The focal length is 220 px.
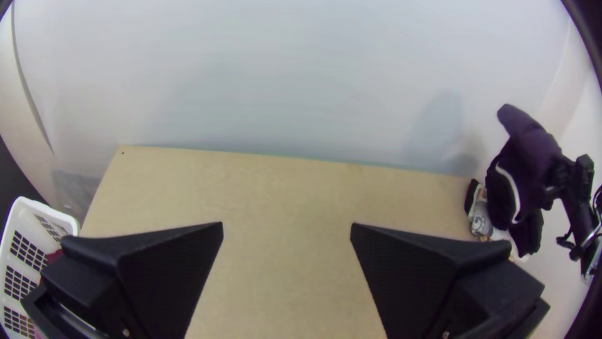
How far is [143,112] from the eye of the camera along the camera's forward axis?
0.39 m

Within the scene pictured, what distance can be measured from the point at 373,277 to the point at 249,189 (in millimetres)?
355

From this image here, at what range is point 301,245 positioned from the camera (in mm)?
362

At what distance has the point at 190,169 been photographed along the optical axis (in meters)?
0.43

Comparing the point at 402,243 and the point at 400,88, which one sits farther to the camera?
the point at 400,88

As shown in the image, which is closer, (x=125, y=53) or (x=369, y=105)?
(x=125, y=53)

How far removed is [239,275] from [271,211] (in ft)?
0.44

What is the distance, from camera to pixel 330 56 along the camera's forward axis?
13.67 inches

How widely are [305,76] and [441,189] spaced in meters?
0.49

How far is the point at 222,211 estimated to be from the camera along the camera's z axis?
378 millimetres

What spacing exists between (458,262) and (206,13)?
15.80 inches

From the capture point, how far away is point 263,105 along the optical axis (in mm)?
420

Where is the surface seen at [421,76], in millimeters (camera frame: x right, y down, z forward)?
(298, -214, 372)

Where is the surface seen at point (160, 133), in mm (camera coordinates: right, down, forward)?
(-291, -93, 435)

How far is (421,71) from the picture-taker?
36.3 centimetres

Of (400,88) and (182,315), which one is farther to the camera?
(400,88)

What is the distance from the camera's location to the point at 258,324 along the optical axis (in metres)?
0.26

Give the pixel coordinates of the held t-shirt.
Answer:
[533, 150]
